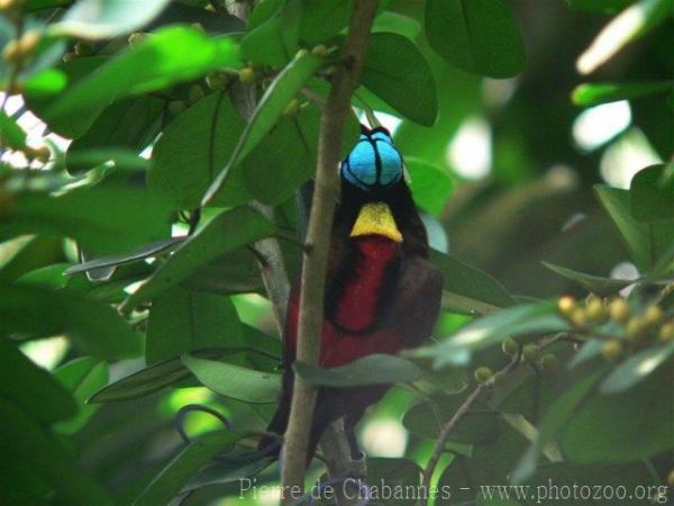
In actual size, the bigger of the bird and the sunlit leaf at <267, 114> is the bird.
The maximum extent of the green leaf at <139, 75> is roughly 6.9 cm.
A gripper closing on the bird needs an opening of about 6.8 cm.
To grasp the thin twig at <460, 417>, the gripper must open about 0.4 cm.
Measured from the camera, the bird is 100.3 cm away.
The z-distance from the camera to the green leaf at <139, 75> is 72.4 cm.
